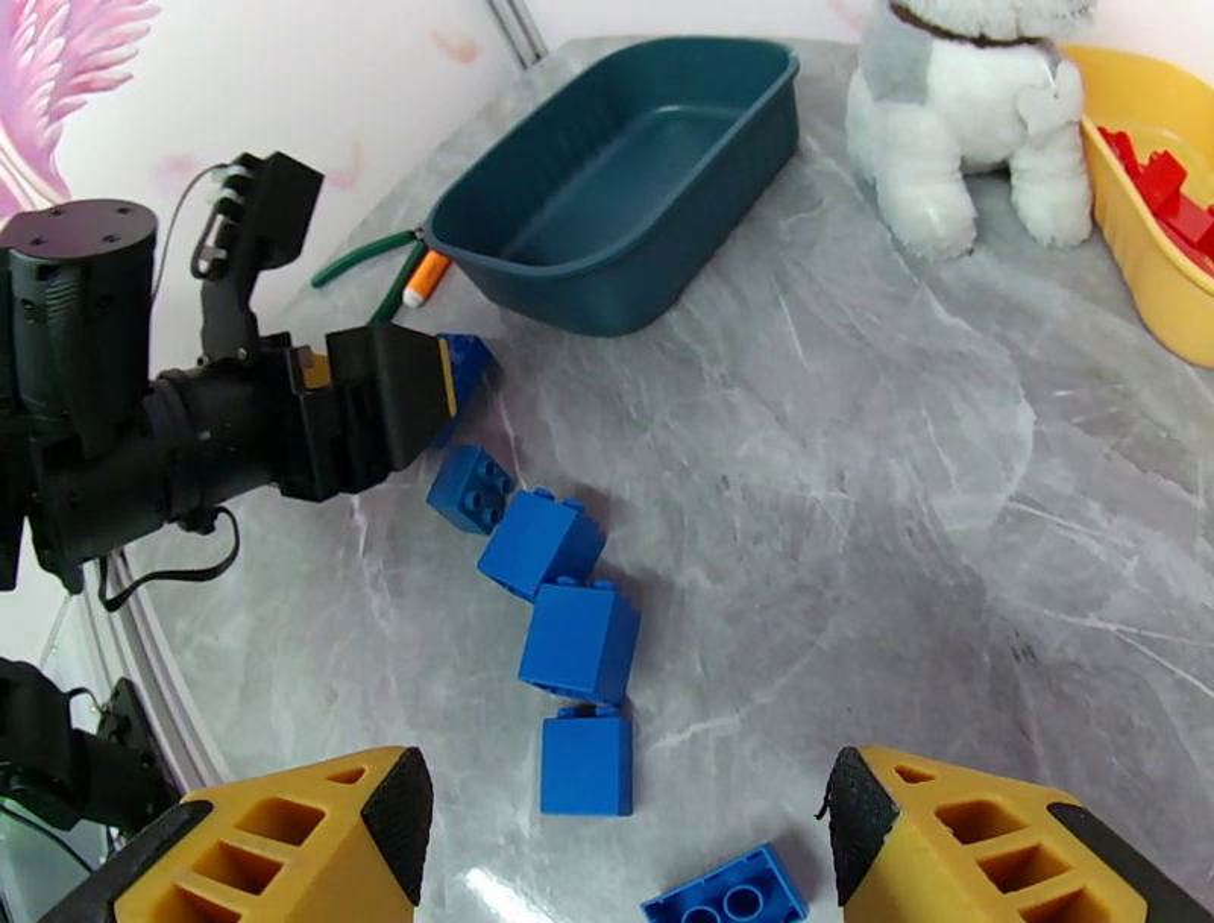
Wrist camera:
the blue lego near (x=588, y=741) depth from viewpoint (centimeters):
22.0
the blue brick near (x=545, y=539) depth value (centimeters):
25.1
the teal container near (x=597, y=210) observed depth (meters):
0.396
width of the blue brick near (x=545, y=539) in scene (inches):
1.7
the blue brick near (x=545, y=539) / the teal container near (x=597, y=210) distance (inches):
9.6
